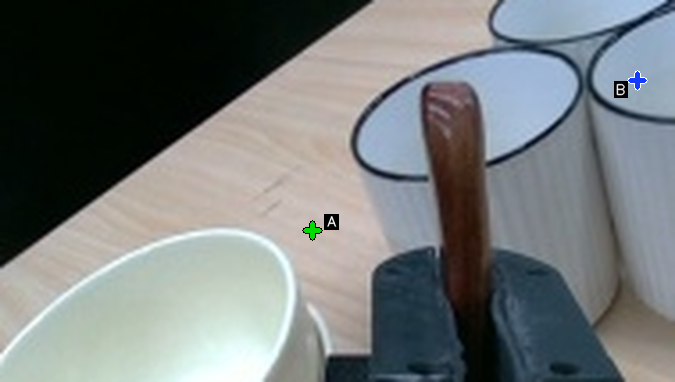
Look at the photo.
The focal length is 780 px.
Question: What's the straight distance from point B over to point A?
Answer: About 20.7 cm

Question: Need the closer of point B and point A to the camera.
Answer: Point B

